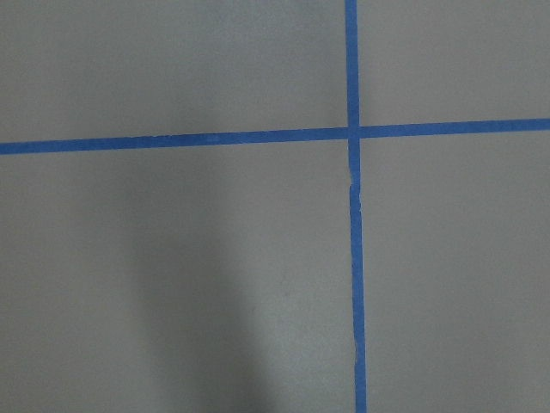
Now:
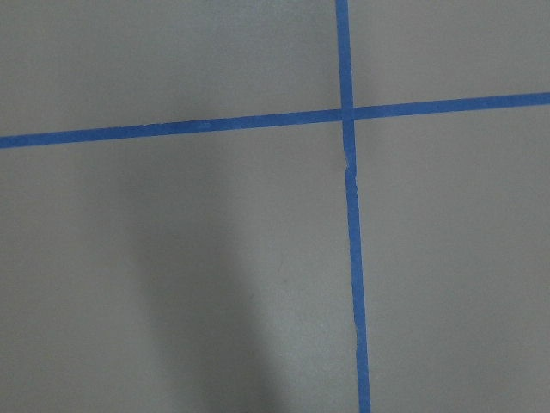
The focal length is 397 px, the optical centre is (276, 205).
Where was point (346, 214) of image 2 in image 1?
[349, 230]
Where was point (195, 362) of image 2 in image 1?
[195, 373]
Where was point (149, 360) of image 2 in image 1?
[149, 369]
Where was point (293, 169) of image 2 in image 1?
[298, 185]
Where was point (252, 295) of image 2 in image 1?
[253, 307]
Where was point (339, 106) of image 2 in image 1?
[345, 124]
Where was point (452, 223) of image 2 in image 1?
[452, 242]
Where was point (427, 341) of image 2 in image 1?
[424, 357]
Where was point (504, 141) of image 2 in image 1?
[504, 164]
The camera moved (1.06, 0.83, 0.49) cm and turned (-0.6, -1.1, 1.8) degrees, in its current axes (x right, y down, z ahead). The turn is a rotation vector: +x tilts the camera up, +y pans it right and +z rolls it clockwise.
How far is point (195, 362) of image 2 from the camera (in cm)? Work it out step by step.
Match in image 1: (195, 373)
Lens distortion: small
Corrected for the turn = (195, 373) rotated by (0.6, 1.1, -1.8) degrees = (208, 370)
Shift in x = 208 - 195 = 13 px
Pixels from centre = 208 - 276 = -68 px
Depth = (focal length * move right - pixels from centre * move ahead) / shift = (397 * 1.06 - (-68) * 0.49) / 13 = (420.82 - (-33.32)) / 13 = 454.14 / 13 = 34.9 cm
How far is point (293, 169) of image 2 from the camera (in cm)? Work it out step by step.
Match in image 1: (298, 185)
Lens distortion: small
Corrected for the turn = (298, 185) rotated by (0.6, 1.1, -1.8) degrees = (305, 180)
Shift in x = 305 - 293 = 12 px
Pixels from centre = 305 - 276 = 29 px
Depth = (focal length * move right - pixels from centre * move ahead) / shift = (397 * 1.06 - 29 * 0.49) / 12 = (420.82 - 14.21) / 12 = 406.61 / 12 = 33.9 cm
